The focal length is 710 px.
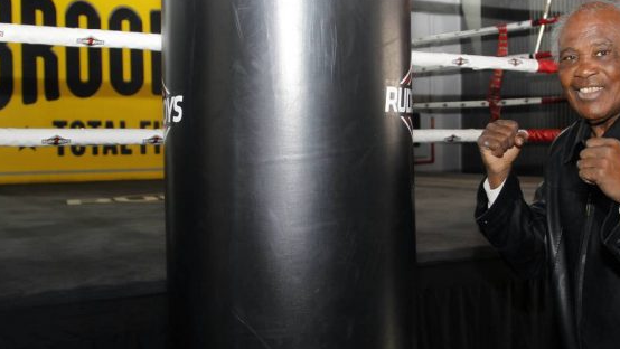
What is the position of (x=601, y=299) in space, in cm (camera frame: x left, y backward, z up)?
(-50, -119, -21)

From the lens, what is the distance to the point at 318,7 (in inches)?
35.8

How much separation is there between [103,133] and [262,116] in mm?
1745

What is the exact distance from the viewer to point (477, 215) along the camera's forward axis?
53.4 inches

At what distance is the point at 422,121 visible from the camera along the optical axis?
21.1ft

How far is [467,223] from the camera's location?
2.30 metres

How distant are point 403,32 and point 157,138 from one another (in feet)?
5.69

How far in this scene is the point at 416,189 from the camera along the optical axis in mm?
3778

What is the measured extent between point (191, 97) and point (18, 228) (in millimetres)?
1437

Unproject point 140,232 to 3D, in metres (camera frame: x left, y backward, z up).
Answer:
(0.49, -2.06, -0.17)

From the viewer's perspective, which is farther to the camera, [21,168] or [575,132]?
[21,168]

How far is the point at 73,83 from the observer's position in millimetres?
4800

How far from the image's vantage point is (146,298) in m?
1.33

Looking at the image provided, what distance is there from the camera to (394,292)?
3.26 feet

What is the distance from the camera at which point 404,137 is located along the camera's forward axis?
102 centimetres

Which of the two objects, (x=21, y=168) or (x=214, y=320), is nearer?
(x=214, y=320)

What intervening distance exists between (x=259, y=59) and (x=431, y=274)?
94cm

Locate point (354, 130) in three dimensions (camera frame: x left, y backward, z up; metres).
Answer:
(-0.06, -0.94, 0.06)

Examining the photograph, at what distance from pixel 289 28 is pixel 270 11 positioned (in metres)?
0.03

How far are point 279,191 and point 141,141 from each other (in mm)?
1743

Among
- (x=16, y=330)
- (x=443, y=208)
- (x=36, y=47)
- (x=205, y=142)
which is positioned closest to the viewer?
(x=205, y=142)

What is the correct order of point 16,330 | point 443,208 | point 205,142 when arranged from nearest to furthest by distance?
point 205,142, point 16,330, point 443,208

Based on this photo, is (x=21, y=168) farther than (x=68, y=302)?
Yes
